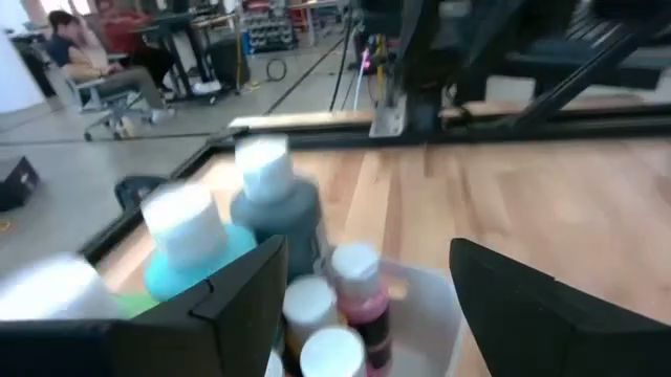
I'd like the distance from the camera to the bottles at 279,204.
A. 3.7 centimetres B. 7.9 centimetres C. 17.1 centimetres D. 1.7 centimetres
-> C. 17.1 centimetres
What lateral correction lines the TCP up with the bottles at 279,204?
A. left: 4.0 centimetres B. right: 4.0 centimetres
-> A. left: 4.0 centimetres
